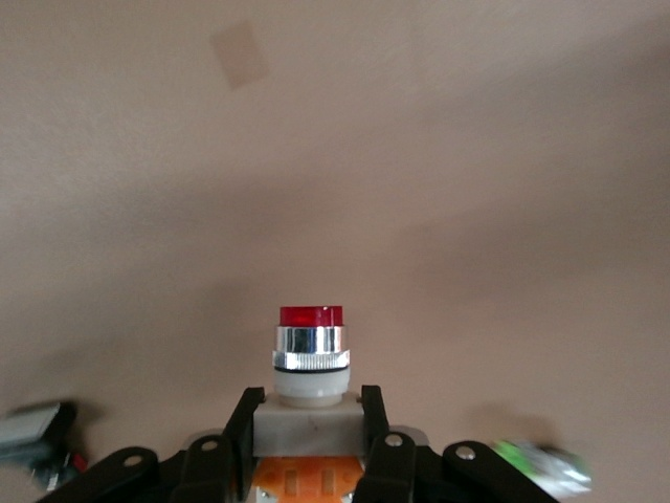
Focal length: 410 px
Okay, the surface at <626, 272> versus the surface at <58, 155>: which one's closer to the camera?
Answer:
The surface at <58, 155>
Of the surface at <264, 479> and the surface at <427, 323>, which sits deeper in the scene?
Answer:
The surface at <427, 323>
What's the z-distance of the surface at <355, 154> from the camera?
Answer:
235mm
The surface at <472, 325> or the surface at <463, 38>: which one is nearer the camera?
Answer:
The surface at <463, 38>
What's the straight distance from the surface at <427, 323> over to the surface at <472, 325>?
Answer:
31mm
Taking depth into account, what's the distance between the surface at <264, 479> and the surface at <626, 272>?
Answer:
261mm
